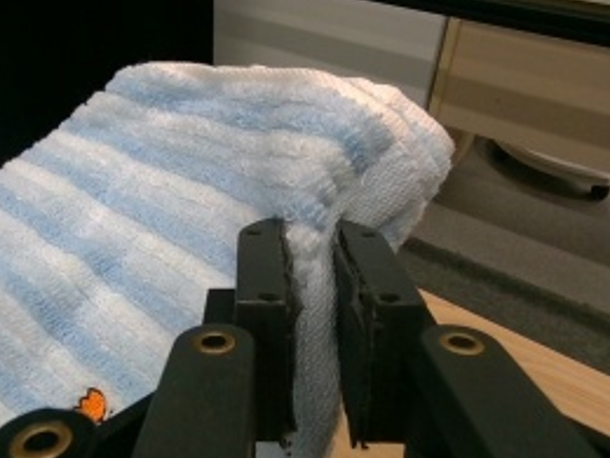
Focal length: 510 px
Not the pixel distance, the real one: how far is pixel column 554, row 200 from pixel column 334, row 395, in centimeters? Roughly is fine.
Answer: Roughly 179 cm
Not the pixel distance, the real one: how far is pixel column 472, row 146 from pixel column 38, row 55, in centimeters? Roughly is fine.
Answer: Roughly 148 cm
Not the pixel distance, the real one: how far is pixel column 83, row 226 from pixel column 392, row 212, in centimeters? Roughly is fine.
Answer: Roughly 8 cm
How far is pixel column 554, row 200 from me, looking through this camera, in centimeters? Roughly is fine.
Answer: Roughly 170 cm
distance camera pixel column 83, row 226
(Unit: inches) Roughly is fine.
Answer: Roughly 5 in
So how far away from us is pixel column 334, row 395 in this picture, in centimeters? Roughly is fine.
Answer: Roughly 9 cm
